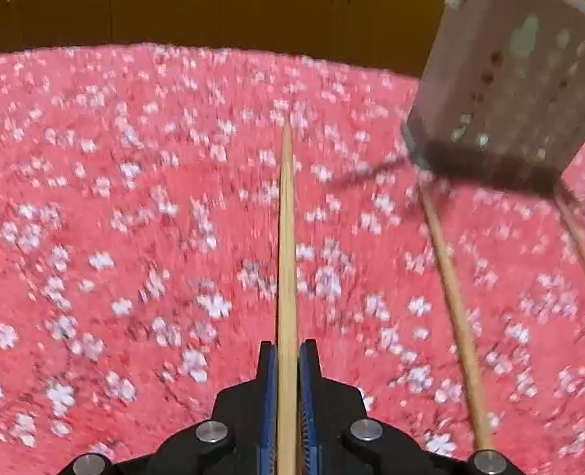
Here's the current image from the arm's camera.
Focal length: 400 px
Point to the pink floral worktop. (31, 254)
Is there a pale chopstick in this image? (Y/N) Y
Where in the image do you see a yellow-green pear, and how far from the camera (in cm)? I can't find the yellow-green pear in this picture.
